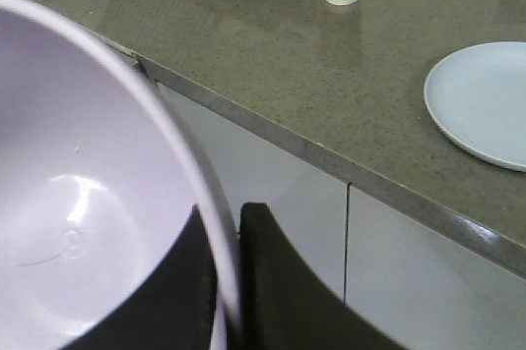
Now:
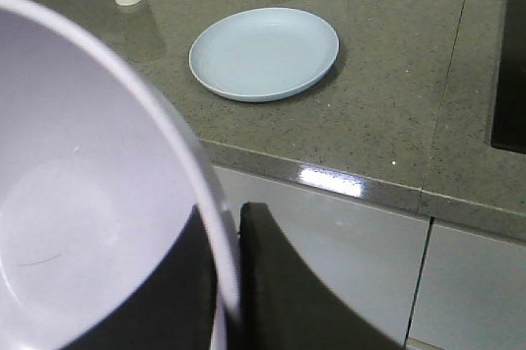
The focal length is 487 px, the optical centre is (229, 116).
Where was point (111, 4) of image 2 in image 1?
[320, 1]
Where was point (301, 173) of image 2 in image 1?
out of view
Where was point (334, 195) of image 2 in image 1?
out of view
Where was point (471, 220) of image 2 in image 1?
out of view
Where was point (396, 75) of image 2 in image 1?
out of view
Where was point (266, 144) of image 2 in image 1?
[525, 232]
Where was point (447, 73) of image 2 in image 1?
out of view
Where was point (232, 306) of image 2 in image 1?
moved
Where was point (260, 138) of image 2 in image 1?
[516, 221]
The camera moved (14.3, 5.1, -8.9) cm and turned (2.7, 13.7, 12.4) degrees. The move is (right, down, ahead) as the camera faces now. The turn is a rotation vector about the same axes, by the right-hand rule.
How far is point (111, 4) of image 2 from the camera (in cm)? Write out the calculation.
Same point in image 1: (320, 1)
Lens distortion: small
Without the rotation = (320, 1) rotated by (-2.7, -13.7, -12.4) degrees = (179, 22)
Parallax in x = 179 - 111 = 68 px
Pixels from centre = 179 - 229 = -50 px
Depth = (focal length * move right - pixels from centre * move ahead) / parallax = (487 * 14.3 - (-50) * (-8.9)) / 68 = (6964.1 - 445) / 68 = 6519.1 / 68 = 95.9 cm
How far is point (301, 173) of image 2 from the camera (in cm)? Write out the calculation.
Same point in image 1: out of view, so can't triangulate
Depth by eye: about 60.7 cm
